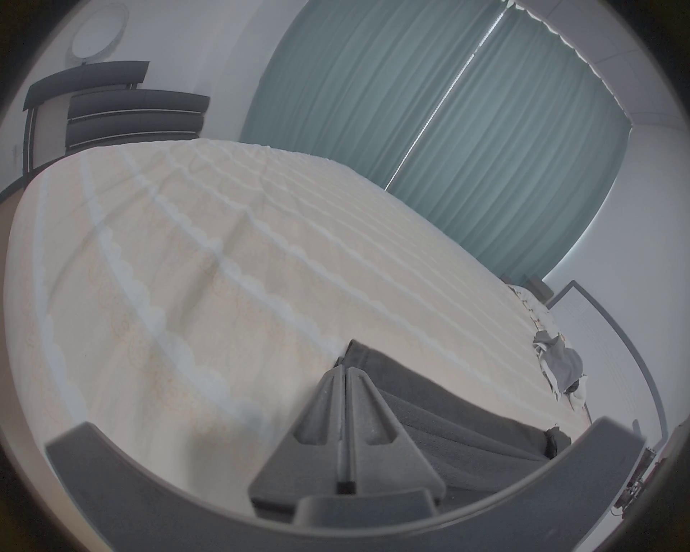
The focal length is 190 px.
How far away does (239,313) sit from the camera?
4.87 inches

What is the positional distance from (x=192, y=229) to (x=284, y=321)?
129 millimetres

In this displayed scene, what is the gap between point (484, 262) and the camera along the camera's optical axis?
4.606 feet

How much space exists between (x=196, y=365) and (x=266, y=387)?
44mm

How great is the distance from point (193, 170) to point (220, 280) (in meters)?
0.241

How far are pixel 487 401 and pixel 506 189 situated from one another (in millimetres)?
1638

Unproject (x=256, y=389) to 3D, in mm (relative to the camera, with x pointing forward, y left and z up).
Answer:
(94, 52, -67)

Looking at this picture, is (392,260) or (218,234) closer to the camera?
(218,234)

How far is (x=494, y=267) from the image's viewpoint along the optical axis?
4.558 feet

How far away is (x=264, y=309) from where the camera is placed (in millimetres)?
137

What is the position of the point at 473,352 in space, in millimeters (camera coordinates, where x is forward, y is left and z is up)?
(240, -197, -116)

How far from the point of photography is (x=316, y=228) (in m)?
0.272

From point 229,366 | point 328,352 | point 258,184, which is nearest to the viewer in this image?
point 229,366

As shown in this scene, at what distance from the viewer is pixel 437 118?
3.390 ft

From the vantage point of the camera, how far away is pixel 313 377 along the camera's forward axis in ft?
0.390

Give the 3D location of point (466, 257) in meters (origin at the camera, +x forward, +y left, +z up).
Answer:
(0.884, -0.650, 0.098)

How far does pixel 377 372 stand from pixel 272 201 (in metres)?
0.275

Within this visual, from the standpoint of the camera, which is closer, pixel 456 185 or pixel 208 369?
pixel 208 369

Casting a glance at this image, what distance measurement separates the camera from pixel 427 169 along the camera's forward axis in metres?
1.249

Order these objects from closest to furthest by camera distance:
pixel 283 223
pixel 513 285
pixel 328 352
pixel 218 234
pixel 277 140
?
pixel 328 352 < pixel 218 234 < pixel 283 223 < pixel 513 285 < pixel 277 140

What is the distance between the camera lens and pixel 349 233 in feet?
1.035

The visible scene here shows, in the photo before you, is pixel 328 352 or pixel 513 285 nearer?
pixel 328 352

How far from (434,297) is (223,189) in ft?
1.235
